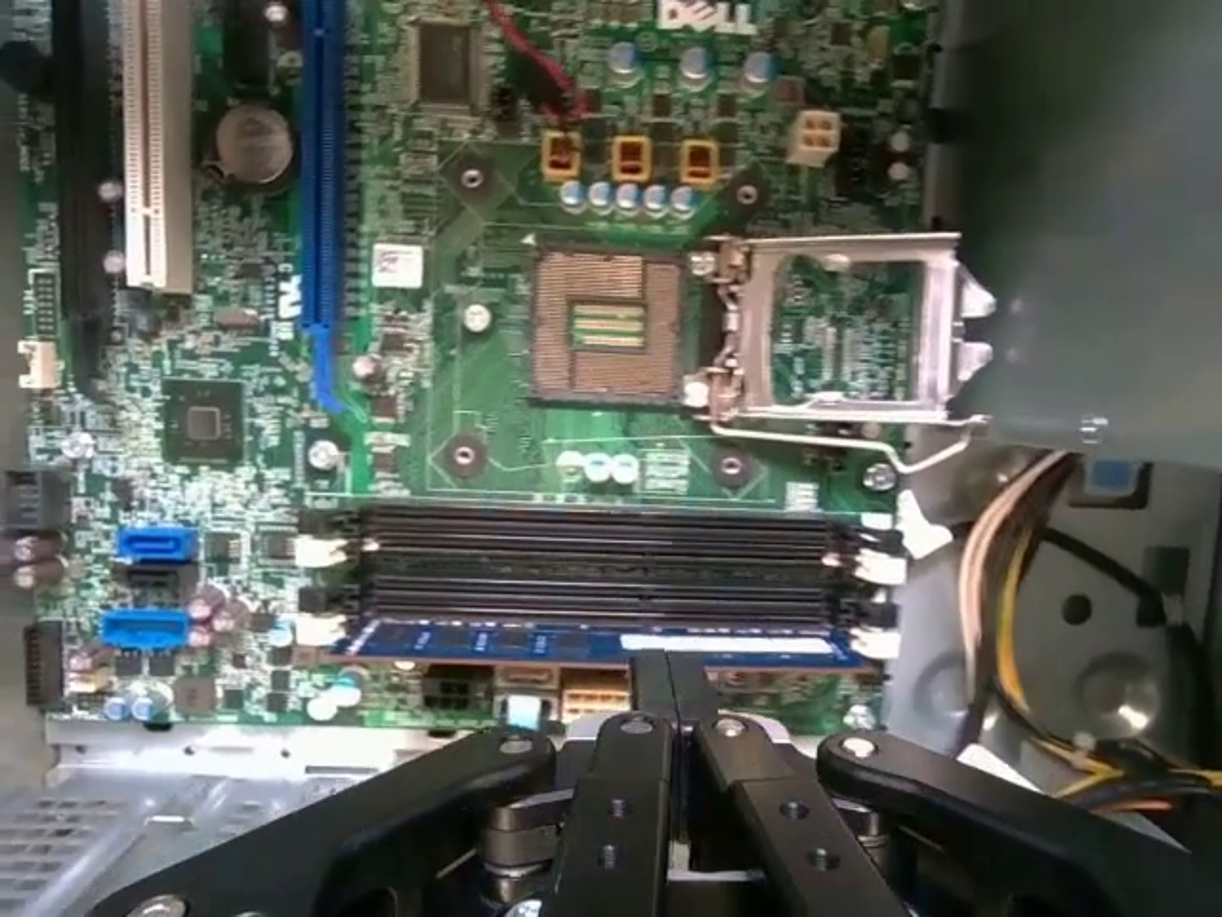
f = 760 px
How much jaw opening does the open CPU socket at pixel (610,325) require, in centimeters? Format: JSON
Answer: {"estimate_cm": 4.0}
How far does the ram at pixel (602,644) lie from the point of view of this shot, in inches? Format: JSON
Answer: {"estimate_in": 7.7}
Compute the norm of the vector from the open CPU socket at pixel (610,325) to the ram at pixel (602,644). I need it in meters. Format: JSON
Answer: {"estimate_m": 0.086}
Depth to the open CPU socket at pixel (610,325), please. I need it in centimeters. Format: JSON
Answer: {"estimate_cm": 20.8}
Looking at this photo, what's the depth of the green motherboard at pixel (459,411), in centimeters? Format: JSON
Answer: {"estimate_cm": 21.0}
